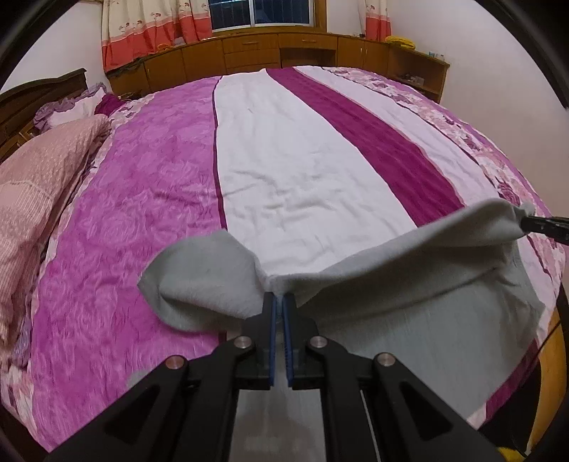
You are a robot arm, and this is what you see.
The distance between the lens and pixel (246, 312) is 13.9 centimetres.
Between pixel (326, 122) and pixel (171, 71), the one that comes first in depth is pixel (326, 122).
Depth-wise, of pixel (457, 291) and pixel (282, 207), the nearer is pixel (457, 291).
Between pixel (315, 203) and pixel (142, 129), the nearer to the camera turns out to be pixel (315, 203).
